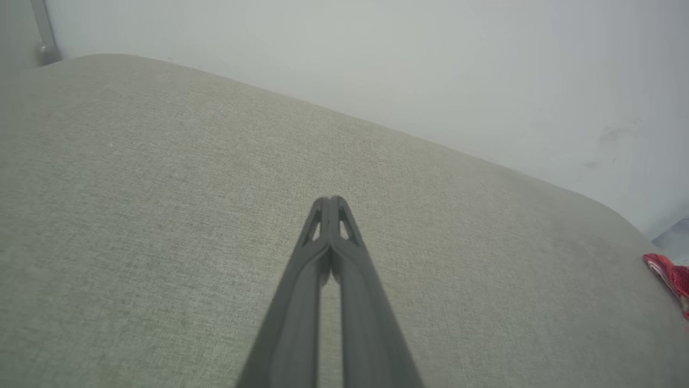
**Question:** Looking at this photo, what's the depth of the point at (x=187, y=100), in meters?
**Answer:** 0.333

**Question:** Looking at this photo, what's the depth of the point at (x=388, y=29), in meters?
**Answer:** 0.549

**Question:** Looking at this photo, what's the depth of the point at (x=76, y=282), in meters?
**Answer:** 0.147

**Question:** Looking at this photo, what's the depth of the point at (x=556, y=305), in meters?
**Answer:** 0.251

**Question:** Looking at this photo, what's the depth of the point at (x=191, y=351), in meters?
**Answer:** 0.143

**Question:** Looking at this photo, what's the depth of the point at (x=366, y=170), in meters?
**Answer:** 0.322

